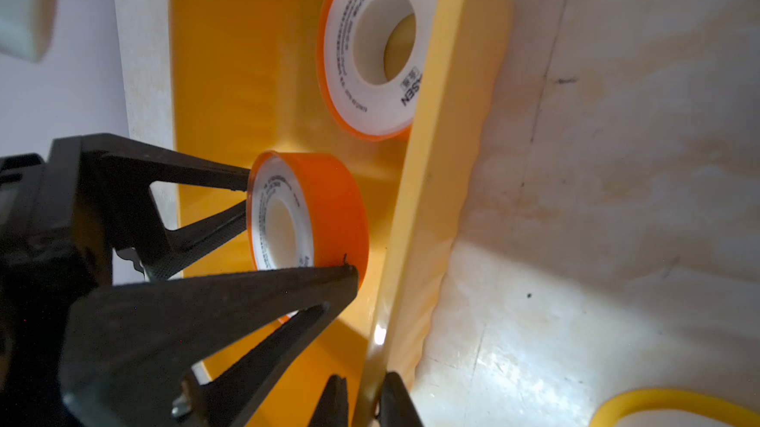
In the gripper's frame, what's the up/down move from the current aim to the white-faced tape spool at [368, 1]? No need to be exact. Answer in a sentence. Looking through the wrist camera, the vertical separation between the gripper's forward line and the white-faced tape spool at [368, 1] is 0.11m up.
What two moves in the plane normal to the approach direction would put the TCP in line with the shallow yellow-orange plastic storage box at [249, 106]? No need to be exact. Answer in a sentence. The planar move that aligns the end effector with the shallow yellow-orange plastic storage box at [249, 106] is 0.08m left and 0.07m up.
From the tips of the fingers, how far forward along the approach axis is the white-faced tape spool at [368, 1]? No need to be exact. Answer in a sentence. Along the gripper's pointing direction, the white-faced tape spool at [368, 1] lies ahead of the fingertips by 0.09m.
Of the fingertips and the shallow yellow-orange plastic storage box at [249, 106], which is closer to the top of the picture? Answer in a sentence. The shallow yellow-orange plastic storage box at [249, 106] is nearer the top of the picture than the fingertips.
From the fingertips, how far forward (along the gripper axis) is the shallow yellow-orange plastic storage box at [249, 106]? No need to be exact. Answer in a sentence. Projected onto the approach axis, the distance from the fingertips to the shallow yellow-orange plastic storage box at [249, 106] comes to 0.14m.
